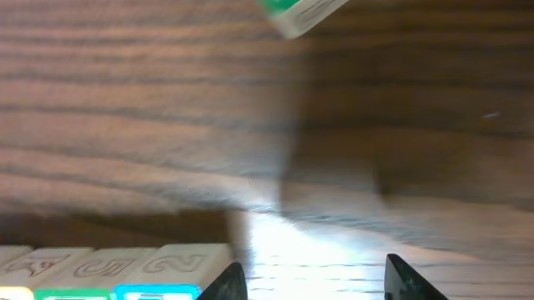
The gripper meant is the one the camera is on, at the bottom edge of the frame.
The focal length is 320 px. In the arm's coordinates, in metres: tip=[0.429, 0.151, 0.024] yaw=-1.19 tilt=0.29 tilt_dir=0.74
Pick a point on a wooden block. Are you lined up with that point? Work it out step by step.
Wooden block: at (162, 287)
Where the gripper would land: (314, 247)
Offset right in the picture ≈ -0.047 m
Offset up in the picture ≈ -0.004 m
Picture right, in the arm's axes = (cos(yaw), sin(yaw)) = (cos(-1.19), sin(-1.19)) = (0.372, -0.928)
Picture up, in the arm's axes = (-sin(yaw), cos(yaw)) = (0.928, 0.372)
Move = offset right * picture right + offset up * picture up = -0.047 * (0.372, -0.928) + (-0.004) * (0.928, 0.372) = (-0.021, 0.042) m
Target = tip + move = (0.429, 0.151) + (-0.021, 0.042) = (0.408, 0.193) m
Length of the move = sqrt((-0.021)^2 + 0.042^2) = 0.047 m
Lined up (within 0.02 m)? 0.047 >= 0.02, so no
